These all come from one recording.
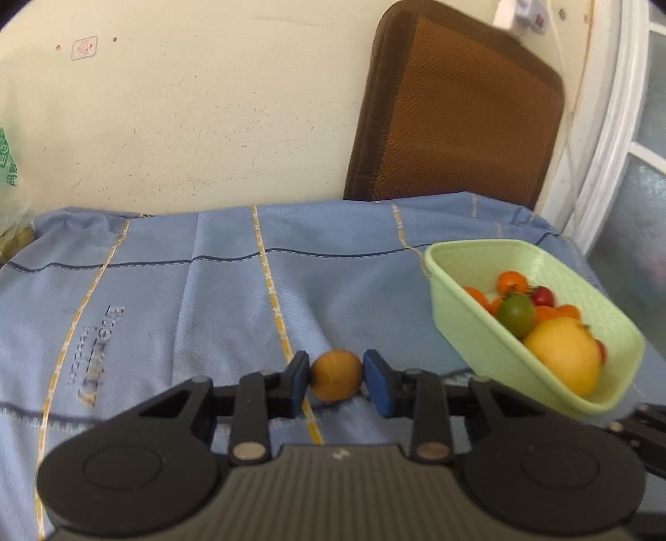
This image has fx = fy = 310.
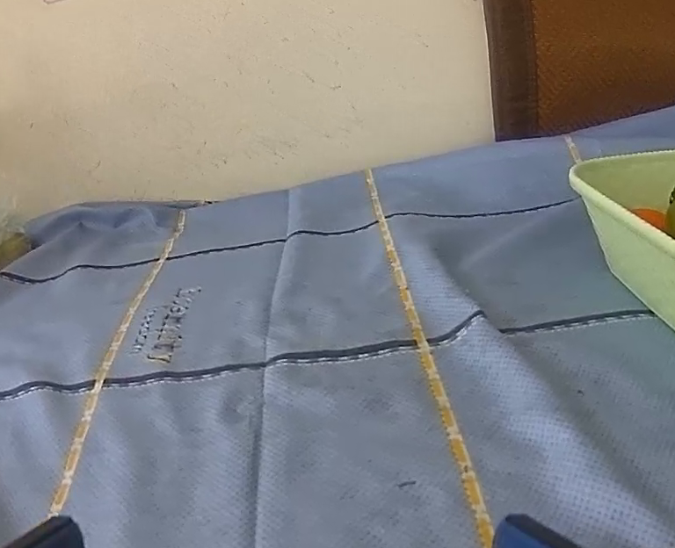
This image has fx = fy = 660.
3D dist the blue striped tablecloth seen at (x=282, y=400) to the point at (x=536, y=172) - 29.0 centimeters
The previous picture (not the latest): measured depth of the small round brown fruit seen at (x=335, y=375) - 13.4 centimeters
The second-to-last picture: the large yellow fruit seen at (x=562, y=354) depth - 14.7 centimeters
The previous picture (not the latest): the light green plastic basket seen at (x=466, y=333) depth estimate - 18.8 centimeters
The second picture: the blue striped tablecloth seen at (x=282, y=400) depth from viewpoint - 27.3 centimeters
